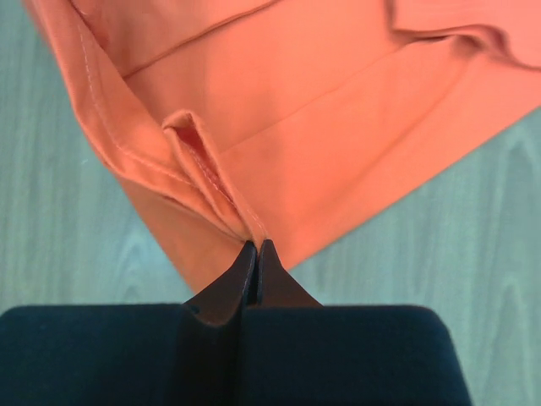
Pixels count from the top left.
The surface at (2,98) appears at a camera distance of 0.235 m.
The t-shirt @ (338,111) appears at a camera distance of 0.242 m.
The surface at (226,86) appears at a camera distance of 0.239 m.
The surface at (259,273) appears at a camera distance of 0.104 m.
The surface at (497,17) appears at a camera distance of 0.246 m.
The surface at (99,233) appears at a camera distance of 0.238 m.
